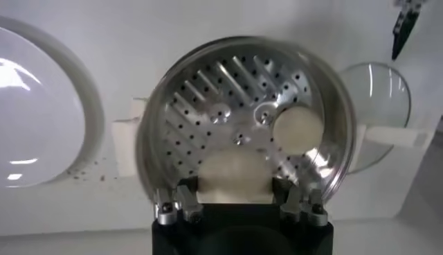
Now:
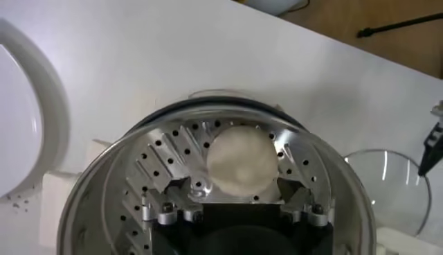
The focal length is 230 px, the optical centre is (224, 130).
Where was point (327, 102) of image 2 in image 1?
[309, 32]
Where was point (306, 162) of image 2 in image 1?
[297, 76]
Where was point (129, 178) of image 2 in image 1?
[167, 120]
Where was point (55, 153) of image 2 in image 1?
[95, 128]
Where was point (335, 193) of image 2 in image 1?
[325, 96]
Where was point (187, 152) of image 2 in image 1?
[206, 89]
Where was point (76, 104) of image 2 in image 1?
[102, 82]
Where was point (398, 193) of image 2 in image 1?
[385, 99]
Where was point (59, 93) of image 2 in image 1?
[86, 75]
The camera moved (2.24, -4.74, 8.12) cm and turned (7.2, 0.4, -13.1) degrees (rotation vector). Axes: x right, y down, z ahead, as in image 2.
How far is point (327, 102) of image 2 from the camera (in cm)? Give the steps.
In image 1: (309, 32)
Lens distortion: small
Corrected for the turn = (309, 32) rotated by (-7.2, -0.4, 13.1) degrees = (320, 85)
Disparity in y = 85 - 102 = -17 px
Pixels from centre = 85 - 130 = -45 px
Depth = (focal length · move down - pixels from centre · move ahead) / disparity = (230 · (-4.74) - (-45) · 8.12) / (-17) = (-1090.2 - (-365.4)) / (-17) = -724.8 / (-17) = 42.6 cm
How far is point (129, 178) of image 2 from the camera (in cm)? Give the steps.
In image 1: (167, 120)
Lens distortion: small
Corrected for the turn = (167, 120) rotated by (-7.2, -0.4, 13.1) degrees = (166, 136)
Disparity in y = 136 - 178 = -42 px
Pixels from centre = 136 - 130 = 6 px
Depth = (focal length · move down - pixels from centre · move ahead) / disparity = (230 · (-4.74) - 6 · 8.12) / (-42) = (-1090.2 - 48.72) / (-42) = -1138.92 / (-42) = 27.1 cm
